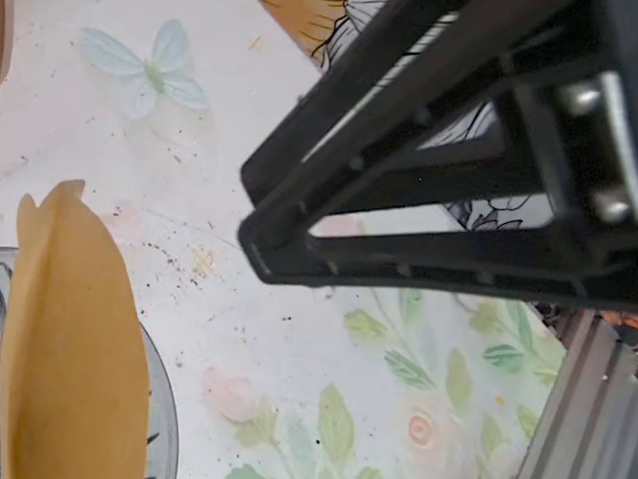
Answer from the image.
1. Estimate the distance from the camera to the spot at pixel (588, 141).
approximately 0.137 m
2. What's the camera's distance to the spot at pixel (53, 53)?
approximately 0.472 m
3. What is the distance between the camera and the spot at pixel (569, 390)?
approximately 0.678 m
4. Tell me if the spot at pixel (138, 3) is nearer to the camera than 1 m.
yes
5. Can you estimate how far the spot at pixel (53, 53) is from the spot at pixel (588, 141)?
approximately 0.430 m
